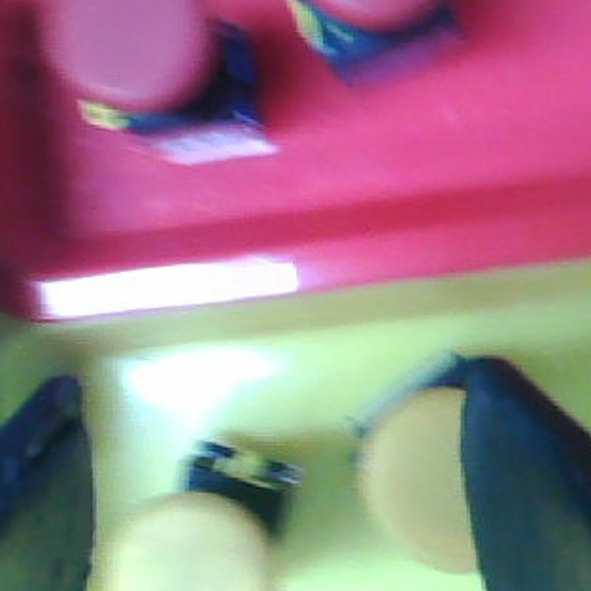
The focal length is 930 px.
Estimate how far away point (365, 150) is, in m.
0.283
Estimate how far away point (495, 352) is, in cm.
27.5
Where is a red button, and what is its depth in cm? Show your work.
Location: (127, 25)
Edge pixels: (45, 43), (208, 22)
Span in the image = √((208 − 45)² + (43 − 22)²) = 164 px
Physical span ≈ 3.9 cm
Distance from the camera = focal length × physical span ÷ span in the image = 930 × 3.9 ÷ 164 = 22.1 cm
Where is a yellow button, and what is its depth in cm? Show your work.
Location: (412, 482)
Edge pixels: (408, 399), (419, 559)
Span in the image = √((419 − 408)² + (559 − 399)²) = 160 px
Physical span ≈ 3.4 cm
Distance from the camera = focal length × physical span ÷ span in the image = 930 × 3.4 ÷ 160 = 19.8 cm
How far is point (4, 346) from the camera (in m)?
0.253
